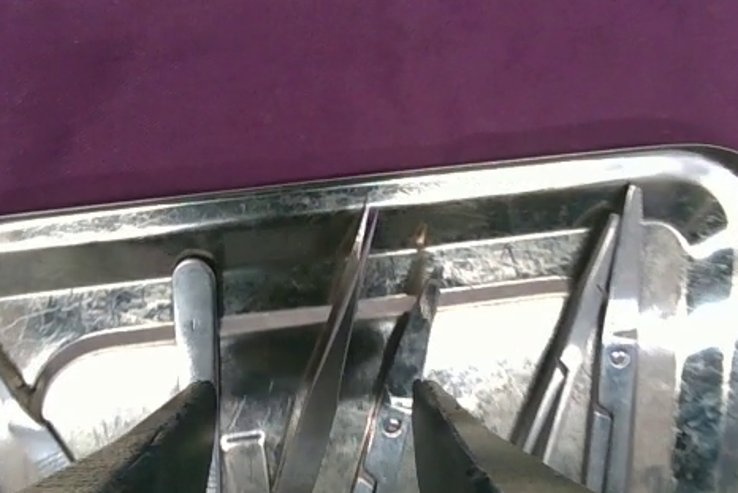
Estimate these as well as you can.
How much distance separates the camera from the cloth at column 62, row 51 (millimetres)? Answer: Approx. 144 millimeters
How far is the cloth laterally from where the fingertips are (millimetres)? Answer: 59 millimeters to the left
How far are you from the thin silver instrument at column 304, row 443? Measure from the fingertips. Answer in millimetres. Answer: Approx. 34 millimeters
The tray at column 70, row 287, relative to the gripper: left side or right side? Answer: Left
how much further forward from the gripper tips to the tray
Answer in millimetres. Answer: Approx. 25 millimeters
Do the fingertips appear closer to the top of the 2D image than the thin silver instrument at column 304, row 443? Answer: Yes
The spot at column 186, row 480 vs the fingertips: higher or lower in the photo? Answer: Lower
